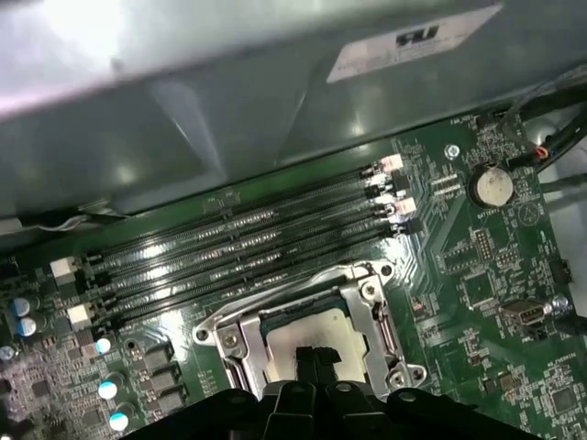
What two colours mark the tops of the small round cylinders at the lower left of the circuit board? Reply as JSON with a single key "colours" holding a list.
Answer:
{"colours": ["blue", "white"]}
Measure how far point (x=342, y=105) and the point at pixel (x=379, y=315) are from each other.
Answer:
about 113 millimetres
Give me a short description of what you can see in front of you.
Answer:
I'm looking down at a green computer circuit board inside a metal case, with long dark slots running at an angle and a metal-framed processor socket below them. A round silver battery sits towards the upper right, and some cables run along the right edge. My black gripper reaches in from the bottom, over the socket.
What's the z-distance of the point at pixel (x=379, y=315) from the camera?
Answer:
about 175 millimetres
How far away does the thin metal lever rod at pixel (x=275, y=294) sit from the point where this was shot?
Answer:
about 173 millimetres
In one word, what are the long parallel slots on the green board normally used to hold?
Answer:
Memory
